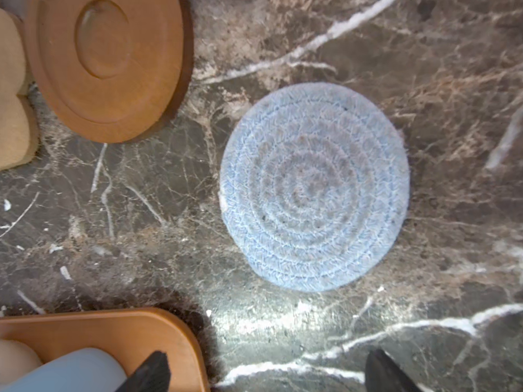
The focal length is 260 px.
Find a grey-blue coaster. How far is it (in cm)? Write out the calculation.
Pixel: (314, 187)
Edge pixels: (219, 187), (409, 187)
Apparent size = 409 − 219 = 190 px
True size ≈ 10.4 cm
Distance from the camera = focal length × true size / apparent size = 260 × 10.4 / 190 = 14.2 cm
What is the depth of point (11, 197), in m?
0.205
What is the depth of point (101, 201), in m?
0.186
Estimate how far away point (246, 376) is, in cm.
18.5
